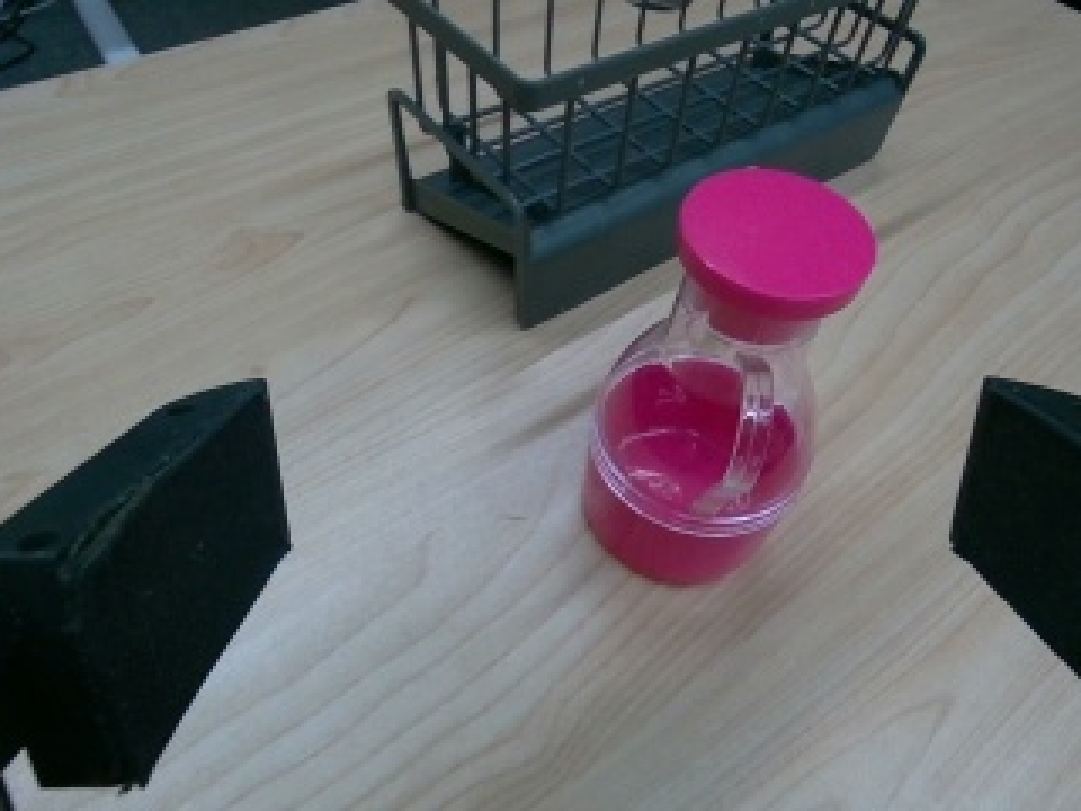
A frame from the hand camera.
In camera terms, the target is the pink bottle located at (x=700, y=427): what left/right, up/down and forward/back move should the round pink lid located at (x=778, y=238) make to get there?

1.1 cm to the left, 4.1 cm down, 2.9 cm forward

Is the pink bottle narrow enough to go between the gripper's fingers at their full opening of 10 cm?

yes

